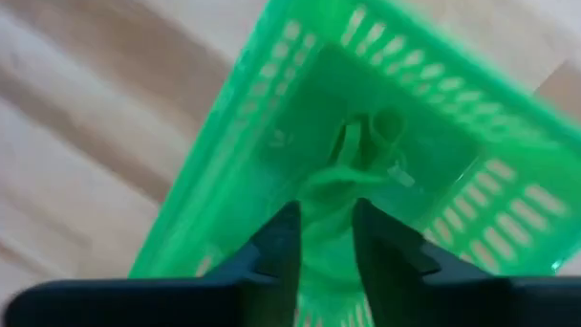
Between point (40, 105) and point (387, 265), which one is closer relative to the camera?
point (387, 265)

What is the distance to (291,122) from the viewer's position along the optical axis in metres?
0.143

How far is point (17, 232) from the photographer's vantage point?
19.7 centimetres

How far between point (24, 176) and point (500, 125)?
0.783 feet

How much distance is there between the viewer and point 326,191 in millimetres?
148

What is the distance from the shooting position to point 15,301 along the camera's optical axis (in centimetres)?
3.6

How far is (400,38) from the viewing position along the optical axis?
0.085 m

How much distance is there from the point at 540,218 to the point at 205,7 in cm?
15.3

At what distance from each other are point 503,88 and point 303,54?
0.238 ft

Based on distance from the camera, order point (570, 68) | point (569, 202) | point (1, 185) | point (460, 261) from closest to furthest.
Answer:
1. point (460, 261)
2. point (569, 202)
3. point (570, 68)
4. point (1, 185)

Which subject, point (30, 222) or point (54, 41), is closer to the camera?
point (54, 41)

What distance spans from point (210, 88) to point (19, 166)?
126 millimetres

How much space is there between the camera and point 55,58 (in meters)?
0.157

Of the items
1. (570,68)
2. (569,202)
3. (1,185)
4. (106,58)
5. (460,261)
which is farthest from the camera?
(1,185)

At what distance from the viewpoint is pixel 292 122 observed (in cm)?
14.3

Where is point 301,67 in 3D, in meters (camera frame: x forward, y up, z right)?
(0.132, 0.041, 0.005)

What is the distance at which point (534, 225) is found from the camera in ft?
0.326

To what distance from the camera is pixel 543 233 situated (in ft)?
0.314

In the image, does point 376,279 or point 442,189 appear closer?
point 376,279

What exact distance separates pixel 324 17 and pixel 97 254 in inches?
7.45

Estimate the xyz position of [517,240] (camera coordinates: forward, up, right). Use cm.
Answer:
(10.2, -2.6, 7.7)

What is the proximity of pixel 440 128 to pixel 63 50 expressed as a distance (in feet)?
0.600

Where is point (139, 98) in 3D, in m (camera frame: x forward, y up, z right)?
(0.156, 0.033, -0.075)
